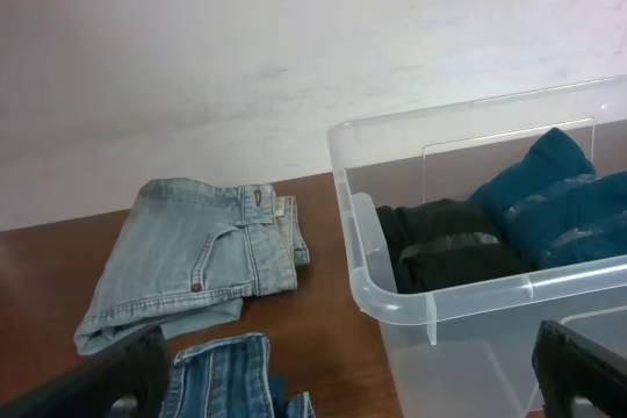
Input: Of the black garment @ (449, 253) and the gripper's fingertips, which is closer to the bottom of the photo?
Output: The gripper's fingertips are closer to the bottom edge than the black garment @ (449, 253).
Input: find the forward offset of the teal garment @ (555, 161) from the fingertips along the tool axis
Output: Around 27.0 centimeters to go.
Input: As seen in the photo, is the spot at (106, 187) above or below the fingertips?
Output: In the photo, the spot at (106, 187) is above the fingertips.
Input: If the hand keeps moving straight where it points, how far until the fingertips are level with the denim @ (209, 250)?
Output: About 26.2 centimeters, forward only.
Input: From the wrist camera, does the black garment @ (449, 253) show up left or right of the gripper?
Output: Looks like right.
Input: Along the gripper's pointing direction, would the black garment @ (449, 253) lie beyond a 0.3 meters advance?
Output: no
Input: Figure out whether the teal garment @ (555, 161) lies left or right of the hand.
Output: That's right.
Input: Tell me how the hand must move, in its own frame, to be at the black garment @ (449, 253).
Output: Shift 7.9 centimeters to the right, 9.7 centimeters down and 19.3 centimeters forward.
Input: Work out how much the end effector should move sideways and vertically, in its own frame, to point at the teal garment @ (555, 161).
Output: The alignment correction needed for the teal garment @ (555, 161) in the end effector's frame is 19.1 centimeters to the right and 4.4 centimeters down.
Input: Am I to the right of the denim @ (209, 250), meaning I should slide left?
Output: yes
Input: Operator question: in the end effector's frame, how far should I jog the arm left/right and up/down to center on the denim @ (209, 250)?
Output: The alignment correction needed for the denim @ (209, 250) in the gripper frame is 15.1 centimeters to the left and 13.8 centimeters down.
